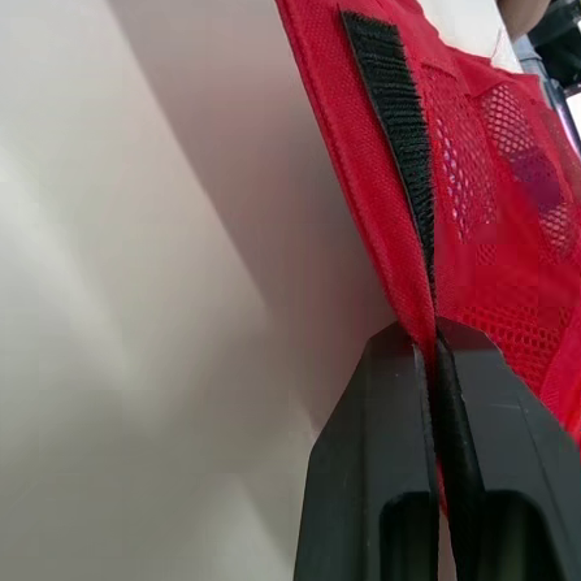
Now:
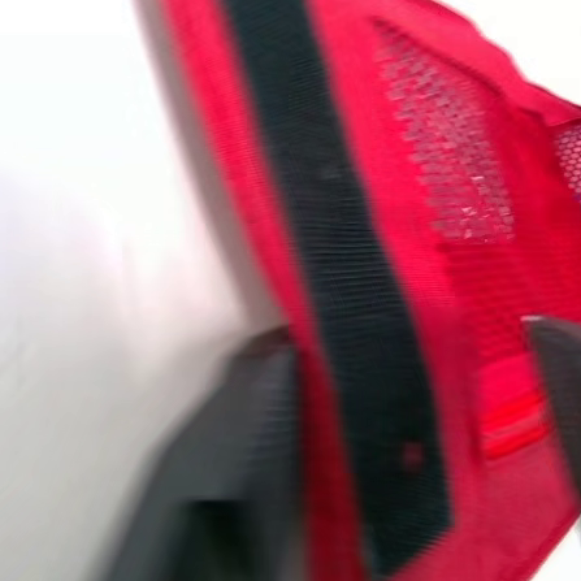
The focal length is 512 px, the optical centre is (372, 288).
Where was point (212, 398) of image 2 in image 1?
on the gripper
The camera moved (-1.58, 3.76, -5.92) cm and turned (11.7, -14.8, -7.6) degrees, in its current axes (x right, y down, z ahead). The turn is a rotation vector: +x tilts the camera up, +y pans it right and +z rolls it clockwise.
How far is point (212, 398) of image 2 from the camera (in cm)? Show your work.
Match in image 1: it moves with the camera, so can't triangulate
Depth by eye ≈ 7.2 cm
